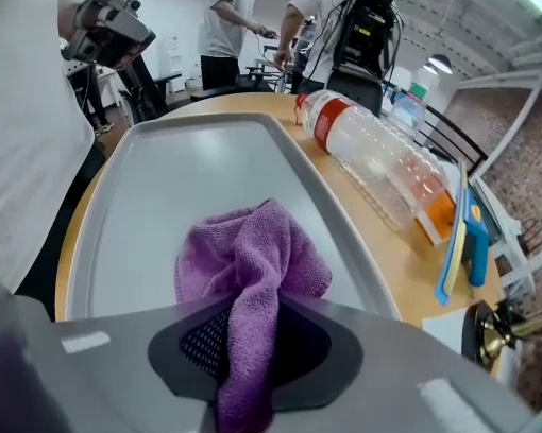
> Estimate the camera's range to the purple cloth @ (249, 248). In inches, please. Return JSON.
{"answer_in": 4.0}
> Estimate the camera's range to point (212, 72). In inches, please. Return JSON.
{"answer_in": 37.5}
> Estimate the camera's range to point (294, 288). In inches, please. Return JSON.
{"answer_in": 4.3}
> Estimate the camera's range to point (183, 79). In inches, please. Return JSON.
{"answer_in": 96.1}
> Estimate the camera's range to point (171, 256). In inches, please. Return JSON.
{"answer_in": 4.8}
